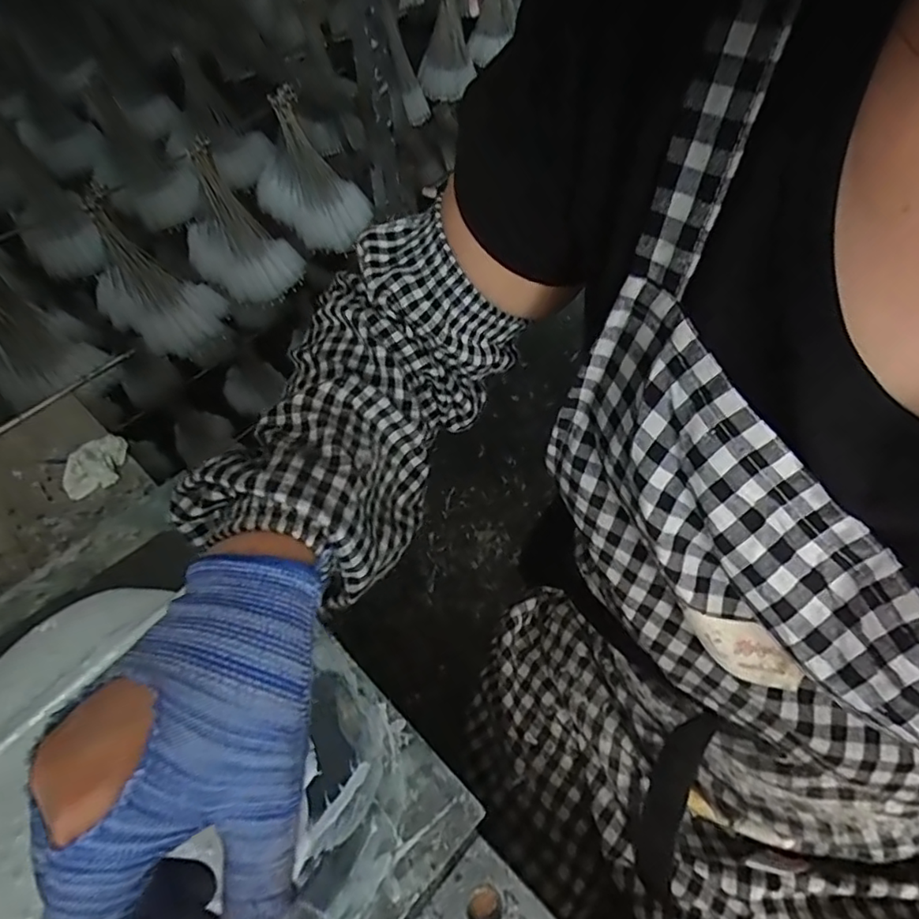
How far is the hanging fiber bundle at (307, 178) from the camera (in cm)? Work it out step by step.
Opposite edges: (268, 96), (361, 232)
Actual span ≈ 25.3 cm
Span in the image = √((361 - 268)² + (232 - 96)²) = 165 px
Focal length ≈ 580 px
Depth = focal length · actual span / span in the image = 580 · 25.3 / 165 = 88.9 cm
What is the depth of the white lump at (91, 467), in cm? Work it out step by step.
Opposite edges: (61, 481), (128, 452)
Actual span ≈ 6.1 cm
Span in the image = √((128 - 61)² + (481 - 452)²) = 73 px
Depth = focal length · actual span / span in the image = 580 · 6.1 / 73 = 48.5 cm
